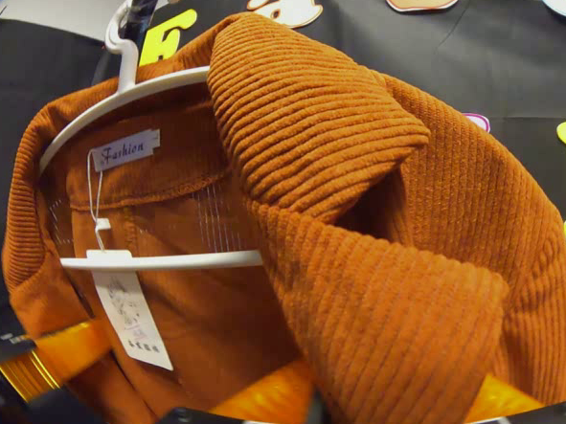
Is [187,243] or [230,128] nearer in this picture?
[230,128]

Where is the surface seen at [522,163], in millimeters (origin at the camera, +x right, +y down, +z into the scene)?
(452, -111, 447)

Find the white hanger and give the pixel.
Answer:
[167,80]

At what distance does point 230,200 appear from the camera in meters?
0.148

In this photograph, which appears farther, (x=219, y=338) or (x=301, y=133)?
(x=219, y=338)

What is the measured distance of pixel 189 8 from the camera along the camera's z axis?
81.3cm

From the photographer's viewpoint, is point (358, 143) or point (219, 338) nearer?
point (358, 143)

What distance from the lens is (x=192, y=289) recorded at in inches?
6.18

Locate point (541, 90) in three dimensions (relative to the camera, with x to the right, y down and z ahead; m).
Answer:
(0.523, -0.307, 0.423)

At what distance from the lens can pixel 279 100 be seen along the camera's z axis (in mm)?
87

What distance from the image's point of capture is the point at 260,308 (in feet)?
0.488

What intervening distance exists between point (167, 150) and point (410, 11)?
72.6cm

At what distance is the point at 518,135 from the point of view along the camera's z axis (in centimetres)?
44.7

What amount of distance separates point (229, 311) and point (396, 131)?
12.8 centimetres

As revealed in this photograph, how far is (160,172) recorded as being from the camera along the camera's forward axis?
15.5cm

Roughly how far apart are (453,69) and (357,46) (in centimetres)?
22.9

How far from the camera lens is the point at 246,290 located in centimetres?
15.0
